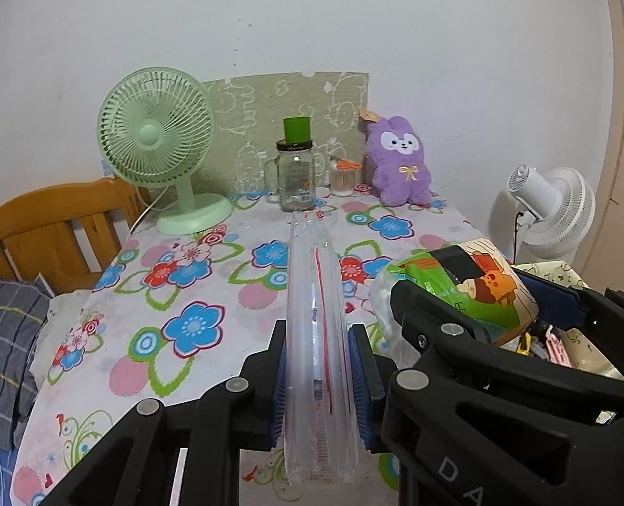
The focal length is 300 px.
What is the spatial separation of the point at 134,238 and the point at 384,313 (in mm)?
578

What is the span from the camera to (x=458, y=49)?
0.545 metres

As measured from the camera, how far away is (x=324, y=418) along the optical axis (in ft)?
0.253

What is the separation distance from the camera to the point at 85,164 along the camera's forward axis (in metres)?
0.581

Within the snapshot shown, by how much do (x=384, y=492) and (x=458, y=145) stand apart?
2.574 ft

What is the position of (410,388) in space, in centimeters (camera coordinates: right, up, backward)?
(2.1, -2.9, -5.5)

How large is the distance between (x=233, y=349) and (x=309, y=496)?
0.179 m

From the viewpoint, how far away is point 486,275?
11.8 centimetres

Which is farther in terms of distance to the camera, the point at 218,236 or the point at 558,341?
the point at 218,236

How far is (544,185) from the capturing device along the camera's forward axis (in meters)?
0.584

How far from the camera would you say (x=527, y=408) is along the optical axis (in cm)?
4.1

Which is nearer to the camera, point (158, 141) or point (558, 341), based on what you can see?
point (558, 341)

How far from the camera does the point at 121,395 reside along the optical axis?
0.243 meters

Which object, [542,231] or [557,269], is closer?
[557,269]

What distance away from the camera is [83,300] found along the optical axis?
18.95 inches

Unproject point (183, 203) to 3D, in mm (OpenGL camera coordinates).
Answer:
(-266, 102, -567)

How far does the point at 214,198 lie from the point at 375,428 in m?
0.634

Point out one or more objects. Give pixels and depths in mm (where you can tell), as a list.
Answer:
- purple plush rabbit (400, 162): 577 mm
- wooden headboard (56, 226)
- small container (345, 176): 624 mm
- table (199, 283): 408 mm
- glass jar (296, 181)
- green fan (156, 145): 400 mm
